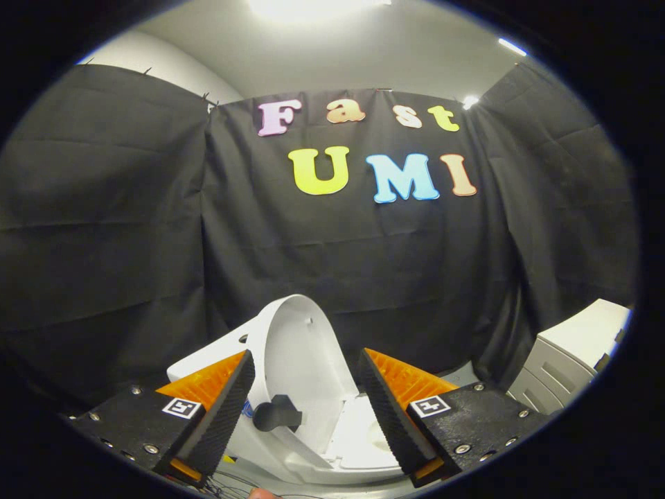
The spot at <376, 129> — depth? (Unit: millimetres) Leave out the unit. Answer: 1181
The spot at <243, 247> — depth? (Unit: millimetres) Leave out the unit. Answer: 1042
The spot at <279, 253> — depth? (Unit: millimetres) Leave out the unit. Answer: 1059
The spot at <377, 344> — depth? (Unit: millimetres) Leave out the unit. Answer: 1012
